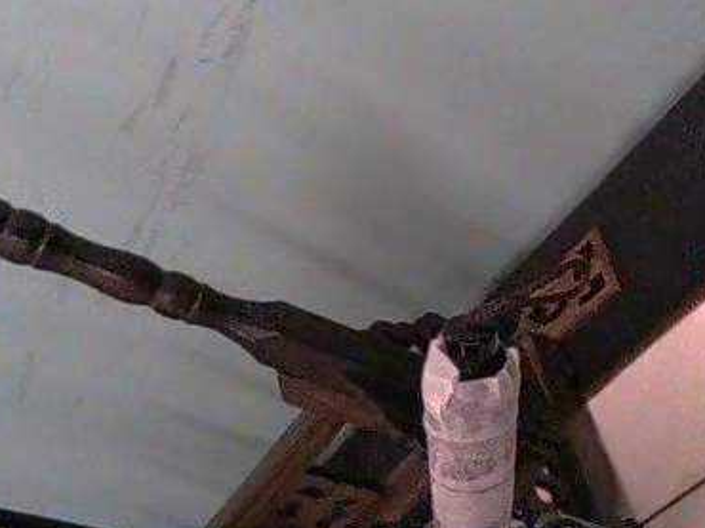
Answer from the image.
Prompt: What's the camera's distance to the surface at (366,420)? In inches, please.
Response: 9.5

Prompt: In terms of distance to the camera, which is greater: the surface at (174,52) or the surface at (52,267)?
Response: surface at (174,52)

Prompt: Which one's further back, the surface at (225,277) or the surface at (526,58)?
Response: surface at (225,277)

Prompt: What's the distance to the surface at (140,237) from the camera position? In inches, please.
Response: 13.6

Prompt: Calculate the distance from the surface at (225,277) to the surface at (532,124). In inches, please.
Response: 6.3

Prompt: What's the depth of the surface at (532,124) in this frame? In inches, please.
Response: 12.4

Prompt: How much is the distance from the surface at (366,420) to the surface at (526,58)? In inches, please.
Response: 6.1

